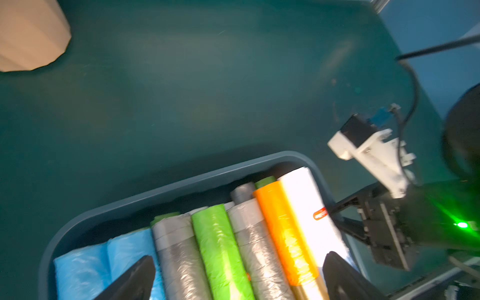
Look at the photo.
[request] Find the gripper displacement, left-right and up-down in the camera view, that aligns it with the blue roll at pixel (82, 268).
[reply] 14.9 cm left, 7.1 cm down.
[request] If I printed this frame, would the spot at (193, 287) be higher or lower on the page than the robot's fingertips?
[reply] Lower.
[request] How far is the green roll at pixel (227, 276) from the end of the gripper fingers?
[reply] About 11.0 cm.
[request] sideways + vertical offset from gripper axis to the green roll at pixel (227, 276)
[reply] 0.9 cm left, 9.9 cm down.
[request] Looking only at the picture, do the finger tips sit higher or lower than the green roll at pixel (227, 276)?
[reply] Higher.
